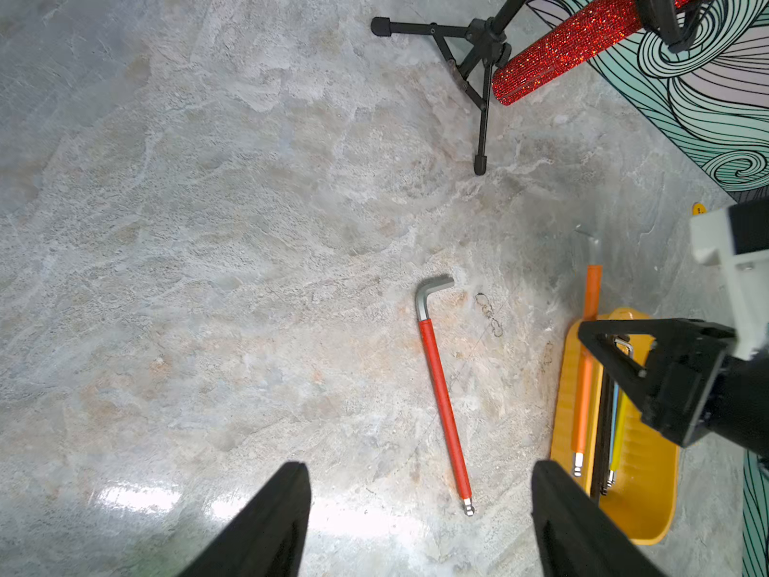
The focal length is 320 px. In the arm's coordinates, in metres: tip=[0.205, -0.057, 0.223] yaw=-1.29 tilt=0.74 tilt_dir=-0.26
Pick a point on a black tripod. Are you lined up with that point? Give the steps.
Black tripod: pixel (485, 34)
Going straight down, the gripper lands at: (315, 387)
Gap right in the picture ≈ 0.140 m
Gap up in the picture ≈ 0.329 m
Picture right, in the arm's axes = (cos(yaw), sin(yaw)) = (cos(-1.29), sin(-1.29)) = (0.277, -0.961)
Picture up, in the arm's axes = (-sin(yaw), cos(yaw)) = (0.961, 0.277)
Move = gap right · picture right + gap up · picture up = 0.140 · (0.277, -0.961) + 0.329 · (0.961, 0.277) = (0.355, -0.043) m
Target = tip + move = (0.205, -0.057) + (0.355, -0.043) = (0.560, -0.100) m
Distance to move = √(0.355² + (-0.043)²) = 0.358 m
Lined up (within 0.02 m)? 0.358 ≥ 0.02, so no
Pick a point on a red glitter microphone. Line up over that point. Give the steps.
Red glitter microphone: pixel (606, 20)
Going straight down, the gripper lands at: (315, 387)
Gap right in the picture ≈ 0.200 m
Gap up in the picture ≈ 0.289 m
Picture right, in the arm's axes = (cos(yaw), sin(yaw)) = (cos(-1.29), sin(-1.29)) = (0.277, -0.961)
Picture up, in the arm's axes = (-sin(yaw), cos(yaw)) = (0.961, 0.277)
Move = gap right · picture right + gap up · picture up = 0.200 · (0.277, -0.961) + 0.289 · (0.961, 0.277) = (0.333, -0.112) m
Target = tip + move = (0.205, -0.057) + (0.333, -0.112) = (0.538, -0.169) m
Distance to move = √(0.333² + (-0.112)²) = 0.351 m
Already lined up (within 0.02 m)? 0.351 ≥ 0.02, so no
